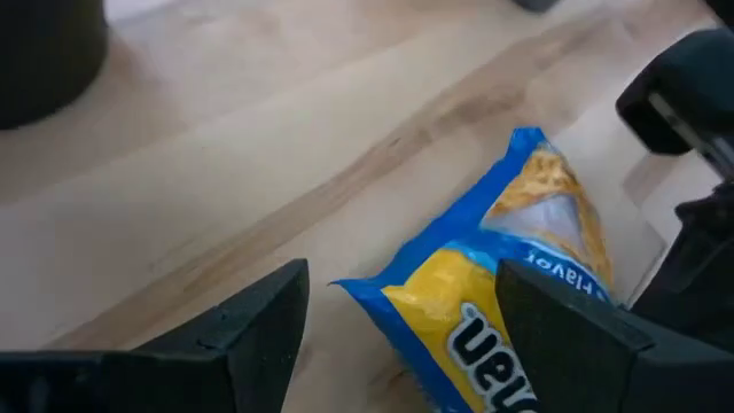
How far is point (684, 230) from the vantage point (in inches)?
6.34

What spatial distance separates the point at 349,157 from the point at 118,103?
0.088 metres

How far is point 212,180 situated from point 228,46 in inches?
2.49

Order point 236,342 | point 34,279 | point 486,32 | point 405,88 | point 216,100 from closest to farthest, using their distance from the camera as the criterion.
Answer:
point 236,342 → point 34,279 → point 216,100 → point 405,88 → point 486,32

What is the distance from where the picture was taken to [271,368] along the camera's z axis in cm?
7.7

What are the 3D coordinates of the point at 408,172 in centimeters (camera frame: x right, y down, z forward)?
(1.7, -1.7, 16.6)

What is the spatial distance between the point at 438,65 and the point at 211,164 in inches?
5.00

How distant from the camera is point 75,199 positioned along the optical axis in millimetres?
119

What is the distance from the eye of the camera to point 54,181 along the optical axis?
11.9 centimetres

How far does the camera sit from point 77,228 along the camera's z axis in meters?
0.117

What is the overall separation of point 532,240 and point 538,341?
6.2 cm

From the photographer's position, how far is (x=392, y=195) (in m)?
0.160

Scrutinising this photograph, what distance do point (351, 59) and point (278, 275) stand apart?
0.125 metres

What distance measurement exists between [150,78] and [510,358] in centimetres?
16.5

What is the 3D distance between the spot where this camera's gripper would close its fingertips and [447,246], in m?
0.030

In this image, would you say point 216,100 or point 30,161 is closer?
point 30,161

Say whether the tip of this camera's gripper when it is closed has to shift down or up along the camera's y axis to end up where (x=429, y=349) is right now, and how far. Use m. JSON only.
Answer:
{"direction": "down", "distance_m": 0.025}

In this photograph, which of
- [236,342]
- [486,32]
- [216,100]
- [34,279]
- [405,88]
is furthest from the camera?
[486,32]

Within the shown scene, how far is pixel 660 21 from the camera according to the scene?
0.305 meters

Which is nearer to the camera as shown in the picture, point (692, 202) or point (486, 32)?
point (692, 202)

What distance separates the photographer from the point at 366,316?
0.138 m

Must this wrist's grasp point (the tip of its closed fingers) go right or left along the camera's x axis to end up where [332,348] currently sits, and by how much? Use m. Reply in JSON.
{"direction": "left", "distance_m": 0.023}

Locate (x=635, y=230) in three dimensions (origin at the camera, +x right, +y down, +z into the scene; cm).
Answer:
(14.8, 1.1, 20.5)

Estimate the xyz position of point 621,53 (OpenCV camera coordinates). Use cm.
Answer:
(18.2, -11.3, 26.6)

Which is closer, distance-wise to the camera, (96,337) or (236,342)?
(236,342)

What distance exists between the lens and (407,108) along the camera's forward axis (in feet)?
0.589

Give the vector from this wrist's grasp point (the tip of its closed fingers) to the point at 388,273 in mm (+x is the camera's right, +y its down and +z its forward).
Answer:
(-4, 4, 26)
